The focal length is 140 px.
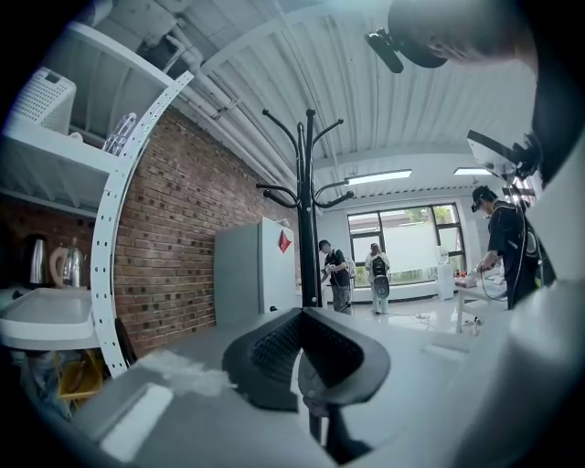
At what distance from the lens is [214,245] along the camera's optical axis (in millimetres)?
1080

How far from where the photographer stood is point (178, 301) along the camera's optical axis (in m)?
0.770

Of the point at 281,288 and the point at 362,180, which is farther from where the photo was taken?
the point at 362,180

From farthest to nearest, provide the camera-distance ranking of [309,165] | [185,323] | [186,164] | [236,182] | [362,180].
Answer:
[362,180] > [236,182] > [186,164] > [185,323] > [309,165]

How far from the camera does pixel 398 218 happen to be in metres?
3.315

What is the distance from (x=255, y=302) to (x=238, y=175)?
1425mm

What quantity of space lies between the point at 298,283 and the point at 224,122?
2359 millimetres

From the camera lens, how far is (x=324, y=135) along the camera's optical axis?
5.346 feet

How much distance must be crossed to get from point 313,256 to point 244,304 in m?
0.759

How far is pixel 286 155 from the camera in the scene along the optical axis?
2.029 meters

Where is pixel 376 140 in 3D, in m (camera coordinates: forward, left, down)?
(1.596, -1.182, -1.412)

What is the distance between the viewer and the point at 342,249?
3574mm

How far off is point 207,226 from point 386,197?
389.8 cm

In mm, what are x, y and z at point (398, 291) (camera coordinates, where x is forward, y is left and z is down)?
(3122, -2858, 1494)

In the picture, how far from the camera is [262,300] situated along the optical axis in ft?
2.640

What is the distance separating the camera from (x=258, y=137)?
4.063ft

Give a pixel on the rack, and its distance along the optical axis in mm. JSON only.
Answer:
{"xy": [310, 209], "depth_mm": 380}

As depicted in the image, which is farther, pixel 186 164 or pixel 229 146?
pixel 229 146
